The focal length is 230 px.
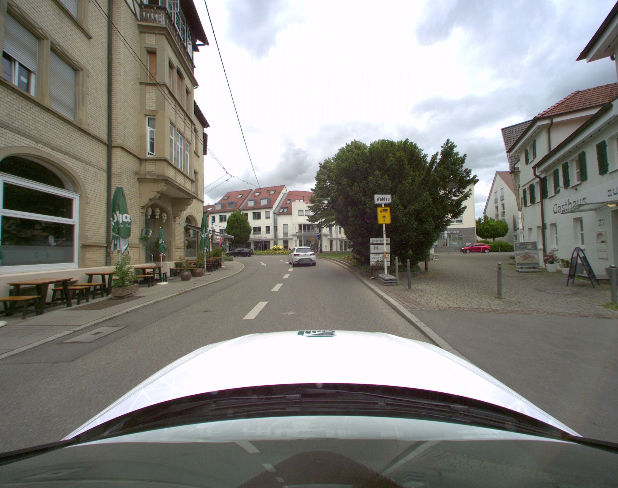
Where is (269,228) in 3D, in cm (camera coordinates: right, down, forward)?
(-961, -310, 5012)

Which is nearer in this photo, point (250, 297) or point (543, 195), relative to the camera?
point (250, 297)

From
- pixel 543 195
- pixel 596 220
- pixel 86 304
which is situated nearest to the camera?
pixel 86 304

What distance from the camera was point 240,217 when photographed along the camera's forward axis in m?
45.3

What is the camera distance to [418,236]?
30.4 ft

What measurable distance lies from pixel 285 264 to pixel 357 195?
1158 cm

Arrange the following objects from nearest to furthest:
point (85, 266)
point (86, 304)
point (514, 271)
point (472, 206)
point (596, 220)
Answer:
point (86, 304), point (85, 266), point (596, 220), point (514, 271), point (472, 206)

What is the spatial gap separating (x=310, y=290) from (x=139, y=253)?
7.76 m

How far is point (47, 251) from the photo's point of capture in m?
6.57

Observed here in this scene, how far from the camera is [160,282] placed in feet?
34.4

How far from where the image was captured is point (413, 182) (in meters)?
8.70

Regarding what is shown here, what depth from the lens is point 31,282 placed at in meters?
5.96

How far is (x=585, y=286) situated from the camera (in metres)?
7.09

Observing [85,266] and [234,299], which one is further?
[85,266]

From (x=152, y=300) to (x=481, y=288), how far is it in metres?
9.90

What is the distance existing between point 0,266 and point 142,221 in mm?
4945

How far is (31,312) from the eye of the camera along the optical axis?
18.7 feet

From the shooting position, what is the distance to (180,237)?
546 inches

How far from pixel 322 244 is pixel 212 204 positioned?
32010mm

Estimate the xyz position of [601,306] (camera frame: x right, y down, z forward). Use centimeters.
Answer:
(626, 137, 502)

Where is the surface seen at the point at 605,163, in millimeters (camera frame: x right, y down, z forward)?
(10324, -2778, 8184)

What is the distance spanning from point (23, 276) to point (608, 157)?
18.2 metres

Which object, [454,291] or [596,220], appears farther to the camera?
[596,220]
